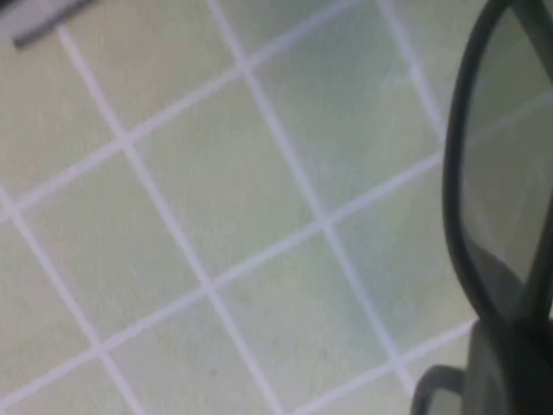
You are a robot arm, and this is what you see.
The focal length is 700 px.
How far off is the spot at pixel column 523, row 344 from whoever took this picture? Give it in cm. Just the number. 10.4
From where this photo was taken, how far away is the spot at pixel column 339, row 244? Give it in cm. Just the number. 21.7
Give an estimate of the distance between the spot at pixel column 54, row 327 and the spot at pixel column 279, row 280. Give it in cm. Just the number. 7.6
For this image, determine the depth of the spot at pixel column 25, row 336. Give it in cm. Just the number. 22.8
How far is the spot at pixel column 381, row 107 from me, looking through this camera? Give it in cm. Just the number. 20.6
Work out how far the spot at pixel column 339, row 341 is from the camera's viewpoint. Give it in cm. Just the number. 22.3
What's the camera depth reading for the spot at pixel column 279, row 280? Give it in cm. Just the number. 21.9
